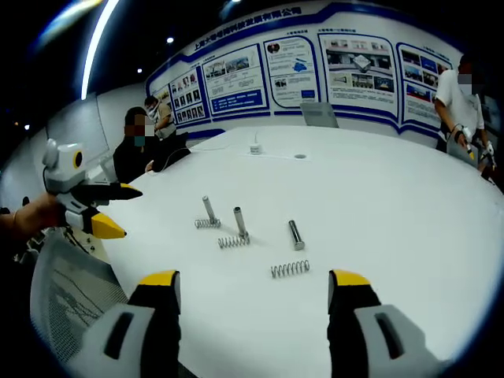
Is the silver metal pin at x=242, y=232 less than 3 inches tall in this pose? Yes.
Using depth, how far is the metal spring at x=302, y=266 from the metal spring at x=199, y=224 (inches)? ~8.3 inches.
